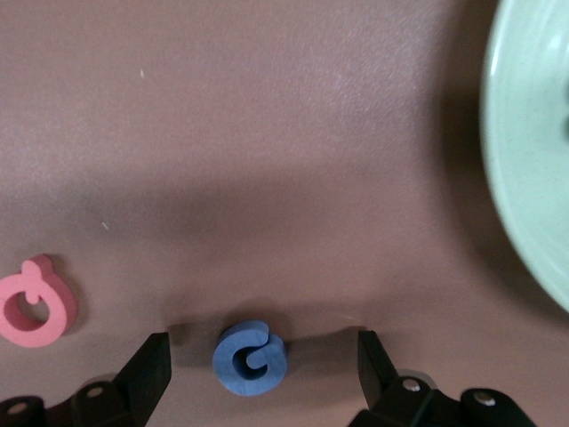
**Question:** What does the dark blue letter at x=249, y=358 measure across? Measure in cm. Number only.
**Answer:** 3.2

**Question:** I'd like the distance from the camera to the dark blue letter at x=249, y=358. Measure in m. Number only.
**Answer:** 0.145

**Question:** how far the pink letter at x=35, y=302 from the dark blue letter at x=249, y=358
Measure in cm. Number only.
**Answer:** 9.1

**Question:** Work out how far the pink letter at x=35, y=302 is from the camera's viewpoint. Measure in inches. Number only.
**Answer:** 5.5

